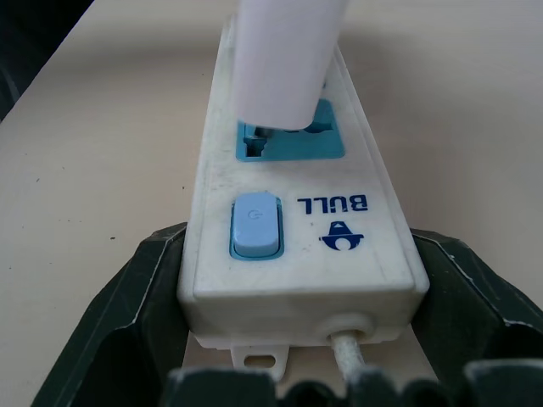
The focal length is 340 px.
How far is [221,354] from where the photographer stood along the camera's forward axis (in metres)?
0.096

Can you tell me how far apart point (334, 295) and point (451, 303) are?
2.3 centimetres

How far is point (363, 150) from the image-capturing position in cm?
9.7

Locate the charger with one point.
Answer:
(284, 59)

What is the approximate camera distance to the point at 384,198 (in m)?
0.084

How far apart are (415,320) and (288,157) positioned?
0.172ft

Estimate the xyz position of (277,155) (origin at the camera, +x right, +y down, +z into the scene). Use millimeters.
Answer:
(3, -14, 95)

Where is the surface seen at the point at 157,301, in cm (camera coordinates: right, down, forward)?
(-2.1, 1.8, 6.3)

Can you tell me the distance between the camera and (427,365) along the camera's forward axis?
0.093 m

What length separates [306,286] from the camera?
70 millimetres

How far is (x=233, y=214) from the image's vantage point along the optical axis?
0.081m

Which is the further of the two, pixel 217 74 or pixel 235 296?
pixel 217 74

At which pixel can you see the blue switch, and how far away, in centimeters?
[254,225], 7.7 centimeters

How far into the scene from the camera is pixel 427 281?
7.1 centimetres

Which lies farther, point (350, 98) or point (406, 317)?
point (350, 98)

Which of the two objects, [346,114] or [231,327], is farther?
[346,114]

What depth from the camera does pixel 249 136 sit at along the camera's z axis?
0.099 metres
